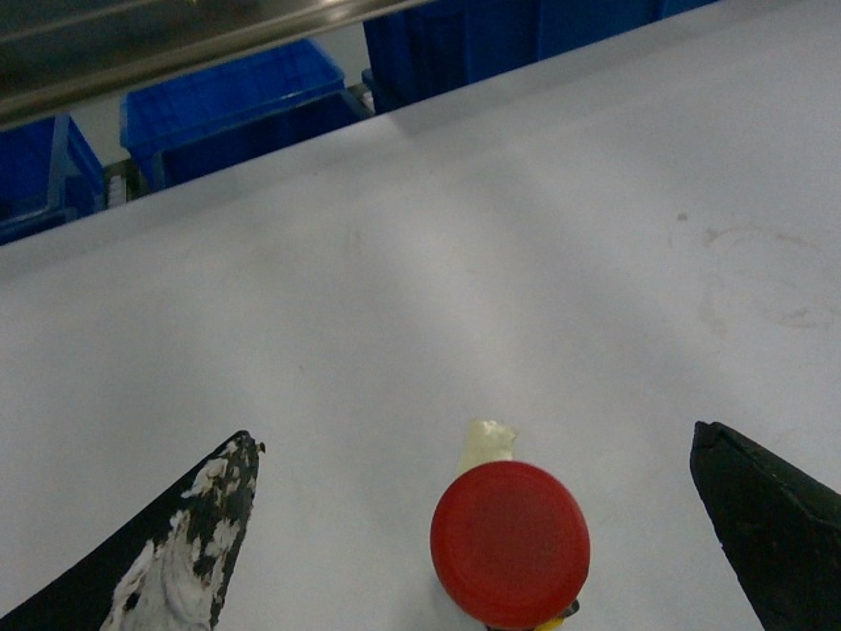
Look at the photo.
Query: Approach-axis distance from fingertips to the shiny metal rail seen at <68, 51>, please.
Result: About 181 mm
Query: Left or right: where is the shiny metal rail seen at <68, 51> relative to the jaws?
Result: Left
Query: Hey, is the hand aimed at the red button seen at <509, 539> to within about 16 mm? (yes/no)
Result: No
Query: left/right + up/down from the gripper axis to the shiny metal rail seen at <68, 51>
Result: Left 161 mm; up 58 mm
